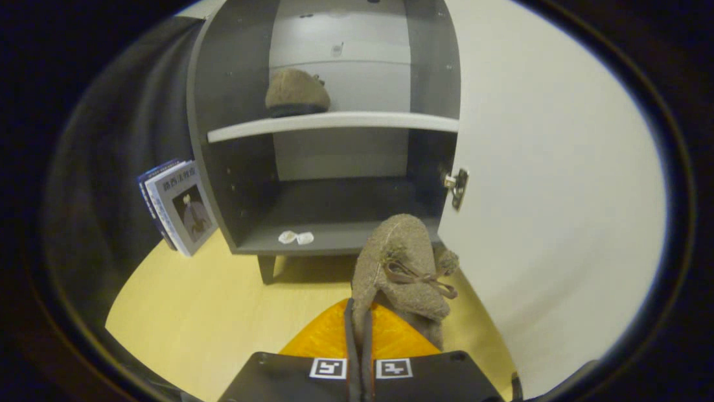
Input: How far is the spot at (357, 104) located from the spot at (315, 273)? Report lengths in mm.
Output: 441
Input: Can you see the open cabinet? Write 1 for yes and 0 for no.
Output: 1
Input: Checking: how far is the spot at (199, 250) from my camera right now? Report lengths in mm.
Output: 443
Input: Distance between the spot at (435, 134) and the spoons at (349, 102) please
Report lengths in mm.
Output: not in the image
